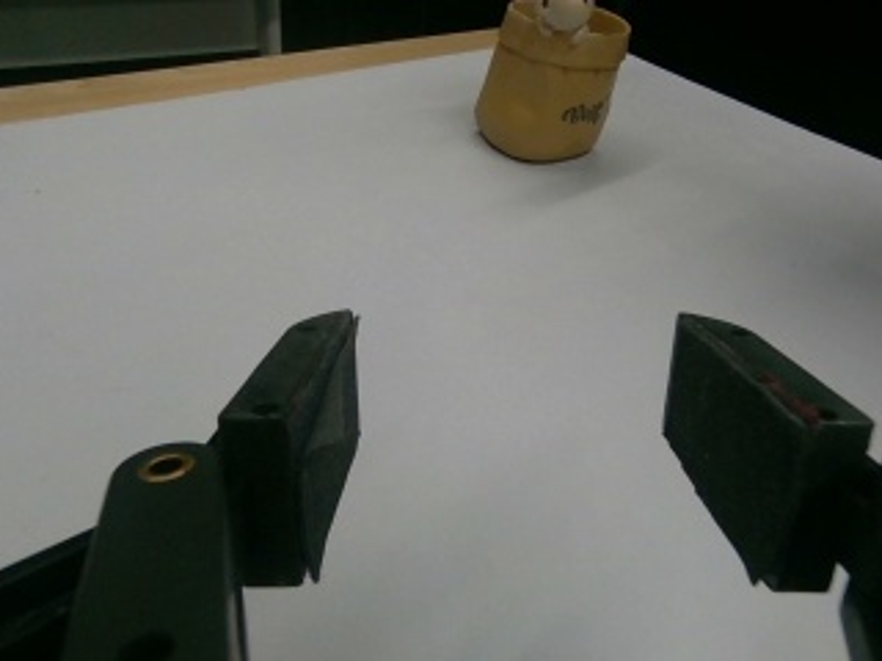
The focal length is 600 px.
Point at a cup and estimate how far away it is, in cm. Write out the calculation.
Pixel: (549, 86)
Edge pixels: (493, 60), (611, 98)
Apparent span = √((611 − 493)² + (98 − 60)²) = 124 px
Real span ≈ 7.5 cm
Depth = focal length × real span / apparent span = 600 × 7.5 / 124 = 36.3 cm
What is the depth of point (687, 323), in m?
0.094
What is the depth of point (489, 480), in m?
0.195
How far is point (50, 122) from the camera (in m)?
0.324
